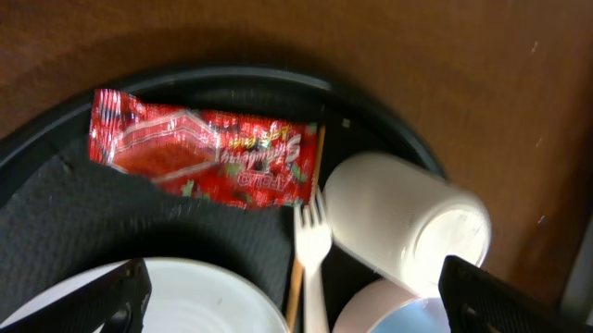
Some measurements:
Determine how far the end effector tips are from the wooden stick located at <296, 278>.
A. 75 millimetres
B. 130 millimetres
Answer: B. 130 millimetres
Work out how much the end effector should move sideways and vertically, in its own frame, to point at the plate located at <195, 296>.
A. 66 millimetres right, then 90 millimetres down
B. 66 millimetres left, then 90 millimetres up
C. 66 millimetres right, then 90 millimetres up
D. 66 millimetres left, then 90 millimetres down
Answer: D. 66 millimetres left, then 90 millimetres down
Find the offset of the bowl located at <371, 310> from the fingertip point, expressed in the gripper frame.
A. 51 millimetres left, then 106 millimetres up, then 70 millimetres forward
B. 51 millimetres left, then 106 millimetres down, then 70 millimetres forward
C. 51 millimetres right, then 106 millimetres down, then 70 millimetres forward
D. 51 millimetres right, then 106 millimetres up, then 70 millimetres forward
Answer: C. 51 millimetres right, then 106 millimetres down, then 70 millimetres forward
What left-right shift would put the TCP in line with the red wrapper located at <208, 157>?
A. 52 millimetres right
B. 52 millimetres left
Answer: B. 52 millimetres left
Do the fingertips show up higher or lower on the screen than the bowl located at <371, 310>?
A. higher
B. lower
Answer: A. higher
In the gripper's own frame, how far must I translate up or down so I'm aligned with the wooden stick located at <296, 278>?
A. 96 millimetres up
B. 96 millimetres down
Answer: B. 96 millimetres down
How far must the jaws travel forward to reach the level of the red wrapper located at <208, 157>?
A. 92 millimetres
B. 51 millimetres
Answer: A. 92 millimetres
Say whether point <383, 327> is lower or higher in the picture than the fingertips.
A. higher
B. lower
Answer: B. lower
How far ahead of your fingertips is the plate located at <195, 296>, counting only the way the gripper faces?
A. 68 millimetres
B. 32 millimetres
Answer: A. 68 millimetres
